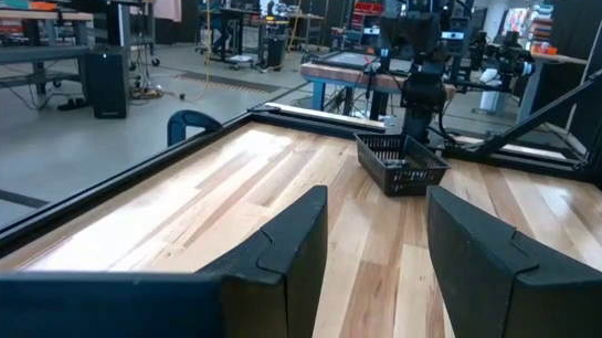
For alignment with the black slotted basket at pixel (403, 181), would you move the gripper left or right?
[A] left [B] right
[B] right
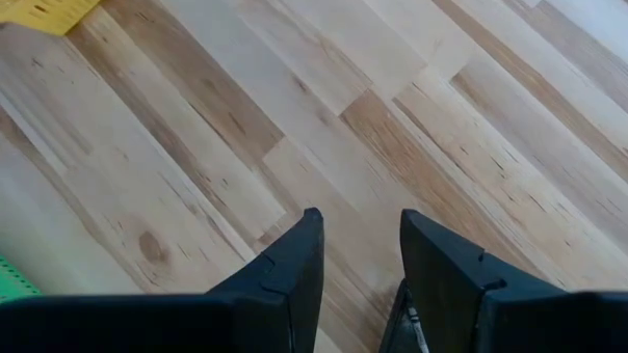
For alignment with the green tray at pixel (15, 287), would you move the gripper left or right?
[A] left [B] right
[A] left
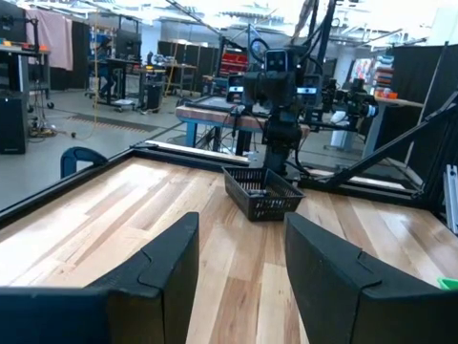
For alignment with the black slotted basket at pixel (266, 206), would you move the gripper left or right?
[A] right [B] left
[A] right
